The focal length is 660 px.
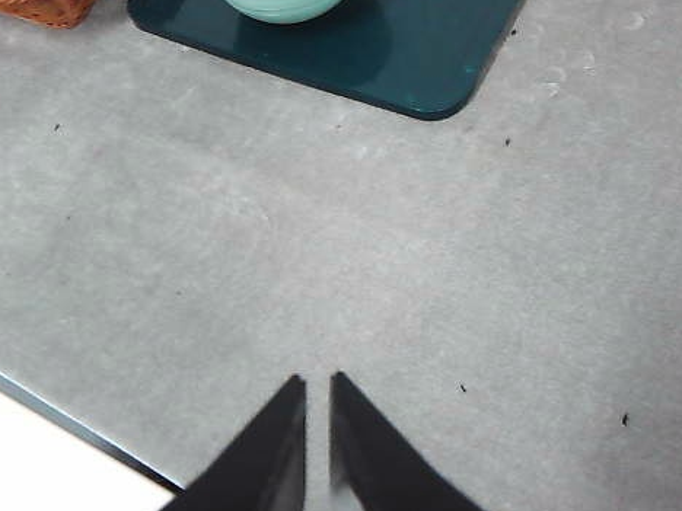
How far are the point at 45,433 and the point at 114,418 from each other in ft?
0.12

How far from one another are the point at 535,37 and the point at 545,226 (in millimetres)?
139

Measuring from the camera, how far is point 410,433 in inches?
12.95

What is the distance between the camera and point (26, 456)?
345 millimetres

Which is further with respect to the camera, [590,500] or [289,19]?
[289,19]

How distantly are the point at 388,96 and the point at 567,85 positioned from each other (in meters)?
0.11

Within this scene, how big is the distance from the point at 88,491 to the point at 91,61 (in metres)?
0.30

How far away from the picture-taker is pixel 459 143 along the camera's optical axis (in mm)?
399

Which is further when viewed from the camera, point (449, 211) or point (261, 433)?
point (449, 211)

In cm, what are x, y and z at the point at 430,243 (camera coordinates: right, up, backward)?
(5.0, 0.7, -37.2)

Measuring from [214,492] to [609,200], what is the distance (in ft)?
1.11

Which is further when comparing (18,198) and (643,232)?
(18,198)

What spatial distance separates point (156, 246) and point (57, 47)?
20.0cm

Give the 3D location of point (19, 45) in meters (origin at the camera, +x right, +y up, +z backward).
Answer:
(-0.243, 0.159, -0.486)

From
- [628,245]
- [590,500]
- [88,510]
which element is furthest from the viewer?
[628,245]

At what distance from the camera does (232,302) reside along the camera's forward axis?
1.220 ft

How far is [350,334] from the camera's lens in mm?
355

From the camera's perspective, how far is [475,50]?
41.9 cm

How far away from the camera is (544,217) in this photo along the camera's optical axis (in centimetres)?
37.0

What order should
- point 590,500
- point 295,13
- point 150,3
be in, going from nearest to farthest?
point 590,500 → point 295,13 → point 150,3

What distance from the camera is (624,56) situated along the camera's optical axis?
1.346 ft

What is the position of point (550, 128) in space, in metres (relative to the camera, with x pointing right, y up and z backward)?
(0.124, 0.076, -0.395)

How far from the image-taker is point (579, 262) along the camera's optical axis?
35.6 cm
